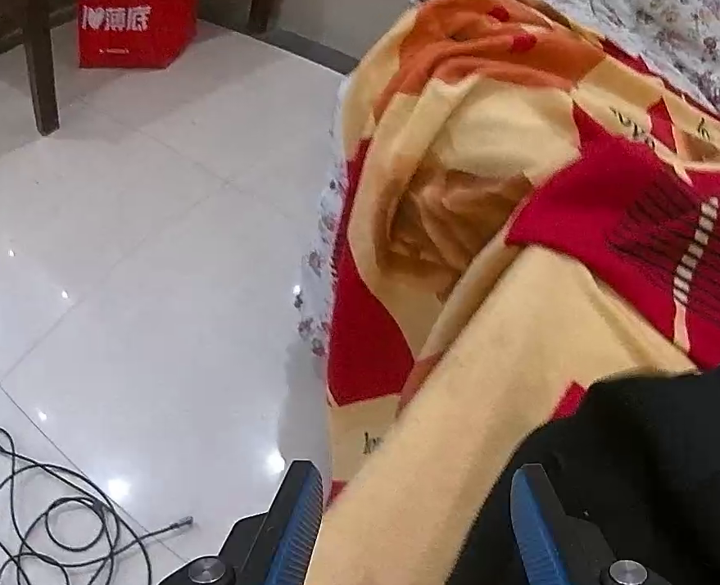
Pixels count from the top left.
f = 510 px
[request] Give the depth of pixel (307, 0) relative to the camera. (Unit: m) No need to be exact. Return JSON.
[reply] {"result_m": 1.43}
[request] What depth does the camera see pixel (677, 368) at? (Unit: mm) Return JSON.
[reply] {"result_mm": 244}
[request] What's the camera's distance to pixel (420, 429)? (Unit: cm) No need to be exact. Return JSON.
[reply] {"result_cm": 20}
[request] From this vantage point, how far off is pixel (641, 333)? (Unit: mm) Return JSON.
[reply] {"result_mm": 252}
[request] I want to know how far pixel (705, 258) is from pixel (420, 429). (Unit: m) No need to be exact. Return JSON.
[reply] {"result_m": 0.23}
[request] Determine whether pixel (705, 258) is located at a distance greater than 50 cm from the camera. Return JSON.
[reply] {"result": false}
